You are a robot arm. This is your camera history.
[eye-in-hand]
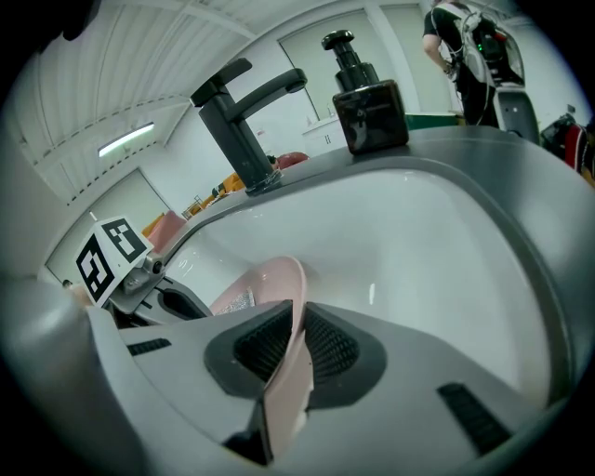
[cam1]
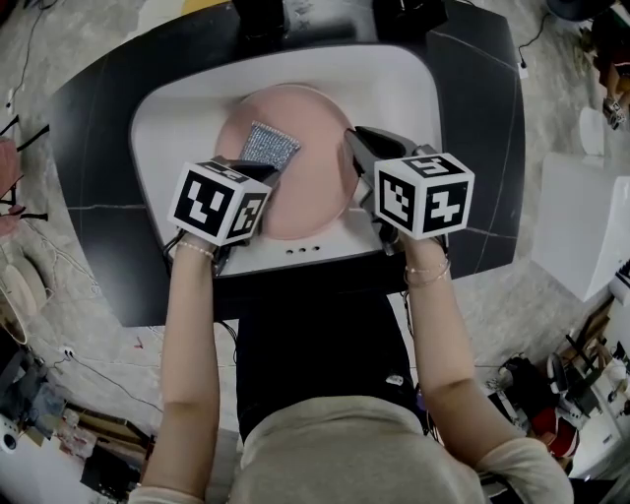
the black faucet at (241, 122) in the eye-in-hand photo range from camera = 0.16 metres
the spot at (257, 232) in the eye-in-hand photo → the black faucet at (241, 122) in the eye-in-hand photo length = 0.17 metres
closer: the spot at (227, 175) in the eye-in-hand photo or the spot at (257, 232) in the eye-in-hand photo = the spot at (257, 232) in the eye-in-hand photo
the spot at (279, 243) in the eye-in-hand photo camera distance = 0.21 metres
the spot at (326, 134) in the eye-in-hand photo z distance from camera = 1.78 metres
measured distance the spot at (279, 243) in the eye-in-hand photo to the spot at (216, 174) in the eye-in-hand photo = 3.94 metres
